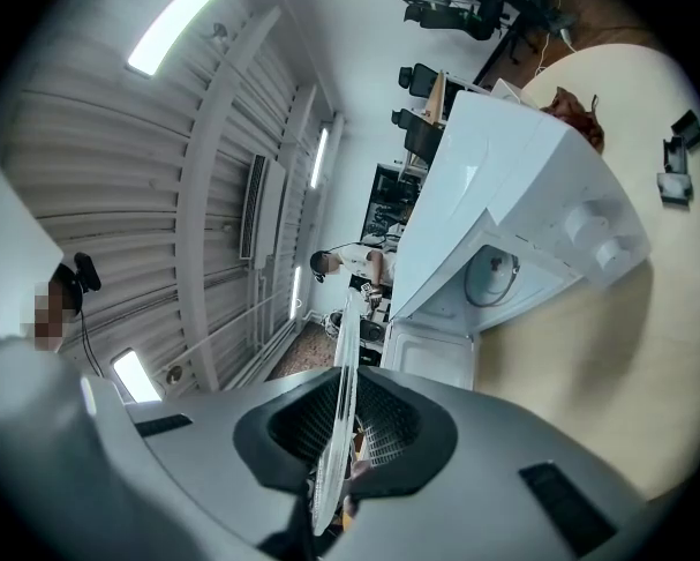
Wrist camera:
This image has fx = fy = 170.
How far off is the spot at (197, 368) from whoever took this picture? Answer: 1.709 meters
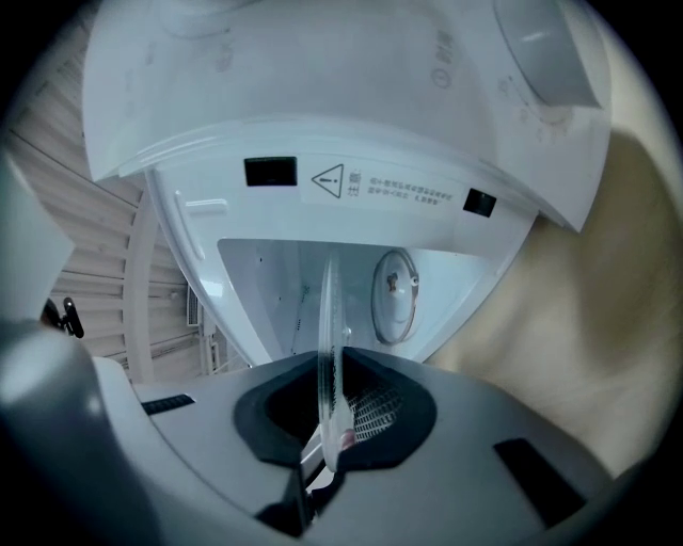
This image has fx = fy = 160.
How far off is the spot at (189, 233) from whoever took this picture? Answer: 0.068 meters
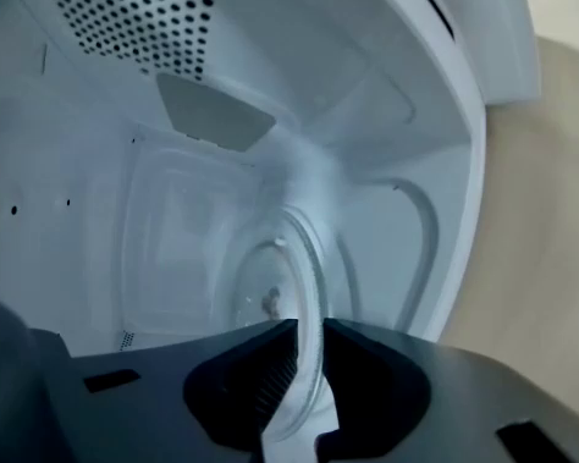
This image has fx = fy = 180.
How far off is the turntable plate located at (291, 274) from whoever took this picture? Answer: 0.166 meters
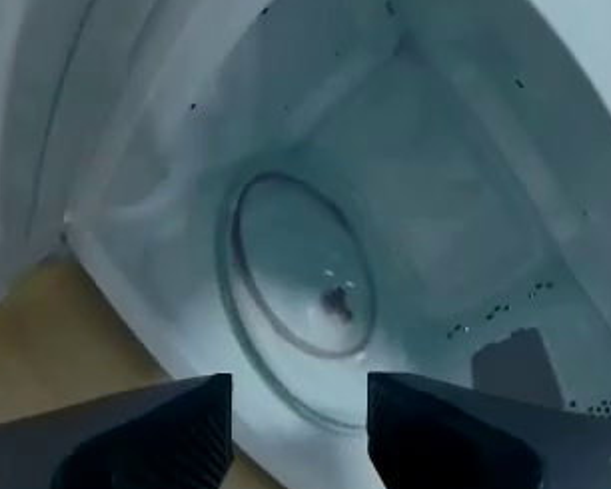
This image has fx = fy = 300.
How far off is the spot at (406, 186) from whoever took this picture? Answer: 0.322 meters
